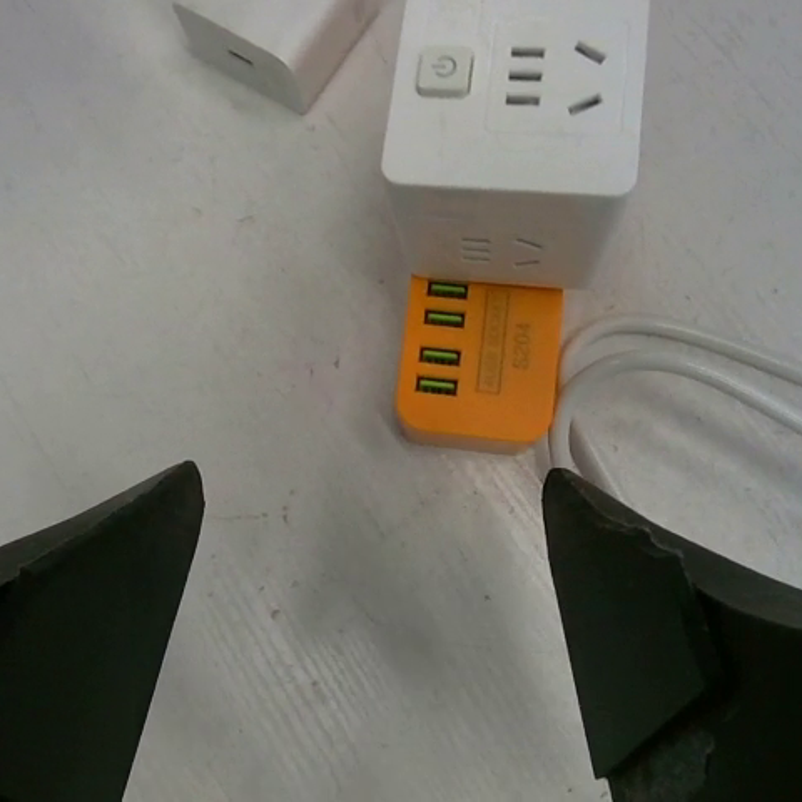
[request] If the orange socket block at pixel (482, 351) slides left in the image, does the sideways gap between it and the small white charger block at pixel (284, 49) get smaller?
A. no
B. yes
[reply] B. yes
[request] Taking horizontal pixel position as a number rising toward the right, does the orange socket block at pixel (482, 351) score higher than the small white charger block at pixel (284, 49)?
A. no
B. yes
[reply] B. yes
